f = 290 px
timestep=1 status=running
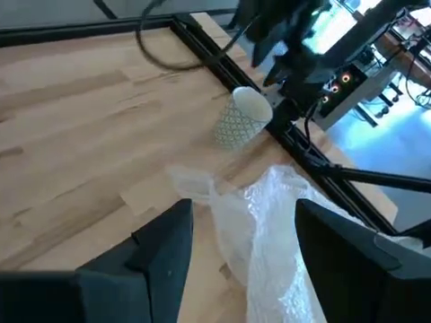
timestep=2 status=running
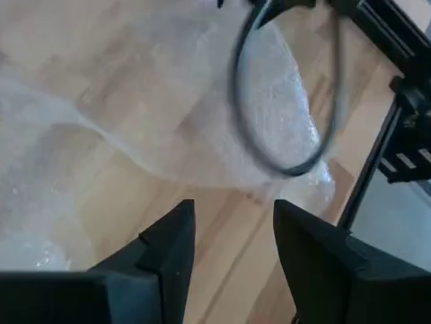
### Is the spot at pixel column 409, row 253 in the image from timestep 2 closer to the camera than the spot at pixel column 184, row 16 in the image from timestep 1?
Nope.

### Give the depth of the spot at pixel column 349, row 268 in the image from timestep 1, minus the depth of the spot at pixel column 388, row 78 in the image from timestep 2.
-37.8 cm.

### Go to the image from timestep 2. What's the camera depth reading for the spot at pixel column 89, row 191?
About 26.3 cm.

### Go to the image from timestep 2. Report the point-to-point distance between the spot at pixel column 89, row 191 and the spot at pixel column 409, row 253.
About 164.7 cm.

